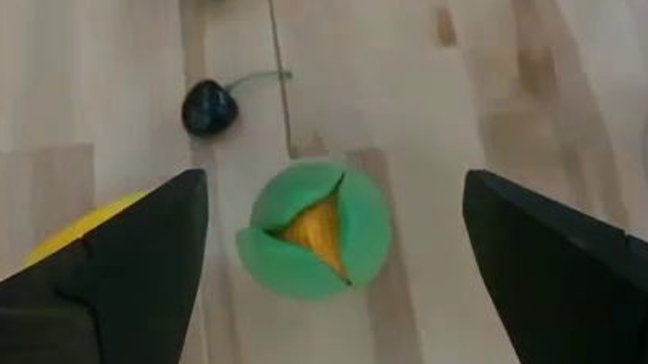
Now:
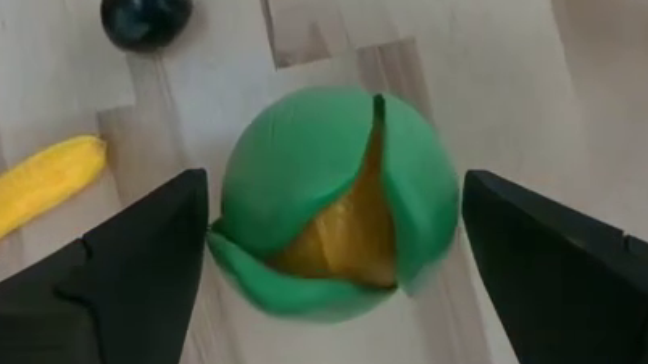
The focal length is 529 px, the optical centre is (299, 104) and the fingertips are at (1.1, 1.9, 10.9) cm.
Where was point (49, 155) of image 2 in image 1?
[129, 199]
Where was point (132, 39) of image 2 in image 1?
[200, 128]
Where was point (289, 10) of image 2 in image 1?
[301, 121]
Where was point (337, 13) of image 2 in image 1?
[334, 127]
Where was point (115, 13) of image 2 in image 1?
[191, 111]
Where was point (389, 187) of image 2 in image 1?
[341, 205]
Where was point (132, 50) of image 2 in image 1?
[197, 136]
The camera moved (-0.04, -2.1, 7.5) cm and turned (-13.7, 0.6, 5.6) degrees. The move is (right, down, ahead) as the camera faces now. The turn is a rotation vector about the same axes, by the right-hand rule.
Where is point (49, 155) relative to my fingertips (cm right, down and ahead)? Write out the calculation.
In image 1: (129, 199)
Lens distortion: small
With the camera's turn undone = (129, 199) rotated by (13.7, -0.6, -5.6) degrees = (130, 88)
Parallax in x = 130 − 49 = 81 px
Pixels from centre = 130 − 299 = -169 px
Depth = (focal length × move right − pixels from centre × move ahead) ÷ parallax = (529 × (-0.04) − (-169) × 7.5) ÷ 81 = (-21.16 − (-1267.5)) ÷ 81 = 1246.34 ÷ 81 = 15.4 cm
Right of the camera = (x − centre x) × depth ÷ focal length = (49 − 299) × 15.4 ÷ 529 = -7.3 cm
Down from the camera = (y − centre y) × depth ÷ focal length = (155 − 104) × 15.4 ÷ 529 = 1.5 cm
From the fingertips = (right, down, depth) − fingertips = (-7.3, 1.5, 15.4) − (1.1, 1.9, 10.9) = (-8.4, -0.4, 4.5) cm
If I closed now, would that point be between the fingertips? no
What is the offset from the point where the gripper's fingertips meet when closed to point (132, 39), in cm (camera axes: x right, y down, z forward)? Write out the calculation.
In image 1: (200, 128)
Lens distortion: small
With the camera's turn undone = (200, 128) rotated by (13.7, -0.6, -5.6) degrees = (189, 10)
Parallax in x = 189 − 132 = 57 px
Pixels from centre = 189 − 299 = -110 px
Depth = (focal length × move right − pixels from centre × move ahead) ÷ parallax = (529 × (-0.04) − (-110) × 7.5) ÷ 57 = (-21.16 − (-825)) ÷ 57 = 803.84 ÷ 57 = 14.1 cm
Right of the camera = (x − centre x) × depth ÷ focal length = (132 − 299) × 14.1 ÷ 529 = -4.5 cm
Down from the camera = (y − centre y) × depth ÷ focal length = (39 − 104) × 14.1 ÷ 529 = -1.7 cm
From the fingertips = (right, down, depth) − fingertips = (-4.5, -1.7, 14.1) − (1.1, 1.9, 10.9) = (-5.6, -3.6, 3.2) cm
If I closed now, would that point be between the fingertips? no
